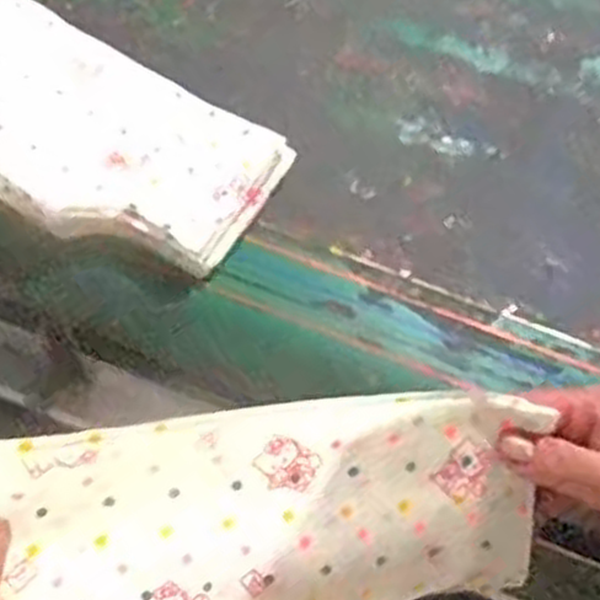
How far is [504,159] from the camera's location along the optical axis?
0.700 m

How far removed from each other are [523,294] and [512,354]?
49 mm

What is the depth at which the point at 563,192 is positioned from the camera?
0.691 meters

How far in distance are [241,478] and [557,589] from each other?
257 millimetres

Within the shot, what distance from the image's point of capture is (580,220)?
2.226 ft

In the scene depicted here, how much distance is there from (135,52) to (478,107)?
277mm

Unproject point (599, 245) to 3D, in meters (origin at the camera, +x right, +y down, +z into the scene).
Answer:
(0.221, -0.040, 0.672)

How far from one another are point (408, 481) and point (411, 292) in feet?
0.732

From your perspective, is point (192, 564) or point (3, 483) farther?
point (192, 564)

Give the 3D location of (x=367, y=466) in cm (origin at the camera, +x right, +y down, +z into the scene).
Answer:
(3.2, 8.1, 43.9)

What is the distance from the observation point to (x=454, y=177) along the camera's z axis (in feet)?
2.253

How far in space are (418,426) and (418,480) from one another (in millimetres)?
28

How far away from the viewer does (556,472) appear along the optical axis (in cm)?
42.9

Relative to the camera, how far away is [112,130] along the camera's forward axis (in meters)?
0.654

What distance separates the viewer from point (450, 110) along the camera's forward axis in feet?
2.362

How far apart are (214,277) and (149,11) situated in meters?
0.252

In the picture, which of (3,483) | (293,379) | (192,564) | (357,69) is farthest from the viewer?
(357,69)

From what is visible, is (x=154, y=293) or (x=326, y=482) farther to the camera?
(x=154, y=293)

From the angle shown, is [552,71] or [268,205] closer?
[268,205]

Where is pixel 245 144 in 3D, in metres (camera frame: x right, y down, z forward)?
(-0.039, -0.111, 0.649)

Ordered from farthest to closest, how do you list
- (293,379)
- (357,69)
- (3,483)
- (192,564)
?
(357,69) → (293,379) → (192,564) → (3,483)

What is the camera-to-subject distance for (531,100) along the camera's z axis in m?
0.728

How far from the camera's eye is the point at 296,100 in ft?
2.328
